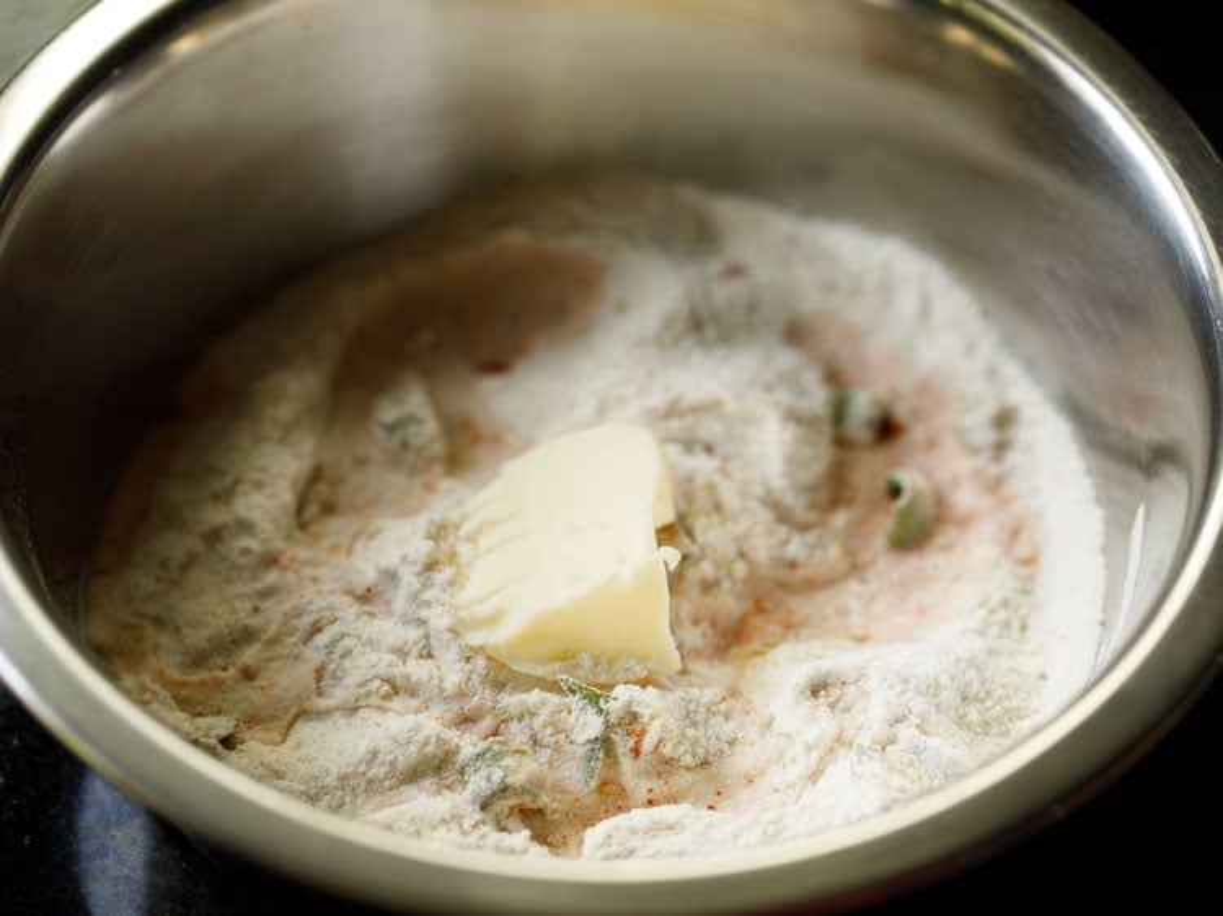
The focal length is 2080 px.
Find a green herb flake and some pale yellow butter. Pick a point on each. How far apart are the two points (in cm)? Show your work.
Green herb flake: at (910, 509), depth ≈ 32.8 cm
Pale yellow butter: at (573, 558), depth ≈ 30.0 cm
Difference in the image plane ≈ 5.3 cm
Depth difference = 32.8 - 30.0 = 2.8 cm
Straight-line distance = √(difference in the image plane² + depth difference²) = √(5.3² + 2.8²) = 6.0 cm
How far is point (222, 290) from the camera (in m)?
0.348
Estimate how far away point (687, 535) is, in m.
0.312
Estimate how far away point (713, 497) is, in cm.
31.8
